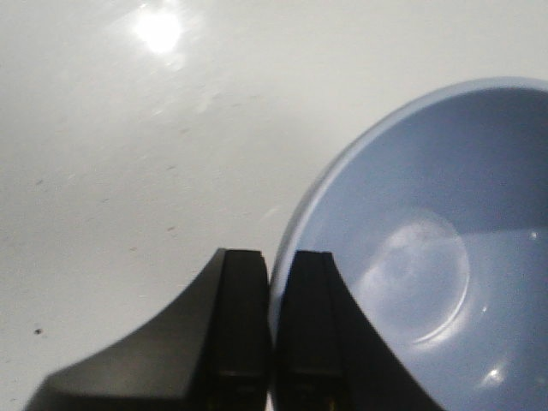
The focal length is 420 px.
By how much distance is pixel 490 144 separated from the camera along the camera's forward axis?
0.458ft

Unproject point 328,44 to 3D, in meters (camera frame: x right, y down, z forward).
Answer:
(0.035, -0.091, 0.272)

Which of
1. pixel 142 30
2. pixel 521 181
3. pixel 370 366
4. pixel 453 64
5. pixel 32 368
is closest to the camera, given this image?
pixel 370 366

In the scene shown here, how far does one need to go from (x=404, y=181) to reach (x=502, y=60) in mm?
194

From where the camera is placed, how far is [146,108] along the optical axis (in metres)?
0.25

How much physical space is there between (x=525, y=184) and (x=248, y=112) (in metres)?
0.16

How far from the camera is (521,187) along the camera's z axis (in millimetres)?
151

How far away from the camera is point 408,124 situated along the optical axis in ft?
0.42

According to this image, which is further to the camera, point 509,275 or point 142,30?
point 142,30

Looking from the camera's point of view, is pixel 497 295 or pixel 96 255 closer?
pixel 497 295

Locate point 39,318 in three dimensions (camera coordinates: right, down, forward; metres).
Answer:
(-0.130, 0.073, 0.235)

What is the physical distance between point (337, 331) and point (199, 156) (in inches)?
7.31

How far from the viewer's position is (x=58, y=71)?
25.2 cm

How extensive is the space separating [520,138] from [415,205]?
4.0 centimetres

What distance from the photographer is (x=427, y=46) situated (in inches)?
11.00

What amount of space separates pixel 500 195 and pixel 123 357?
13.8cm

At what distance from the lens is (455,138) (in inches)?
5.39

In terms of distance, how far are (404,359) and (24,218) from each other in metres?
0.21

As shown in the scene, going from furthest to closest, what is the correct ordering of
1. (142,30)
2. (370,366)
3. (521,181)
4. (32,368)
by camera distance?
1. (142,30)
2. (32,368)
3. (521,181)
4. (370,366)

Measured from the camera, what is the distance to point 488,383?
0.510 ft

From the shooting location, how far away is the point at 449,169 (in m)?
0.15

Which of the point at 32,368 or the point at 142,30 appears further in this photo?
the point at 142,30

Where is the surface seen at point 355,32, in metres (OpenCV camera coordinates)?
(0.053, -0.100, 0.275)
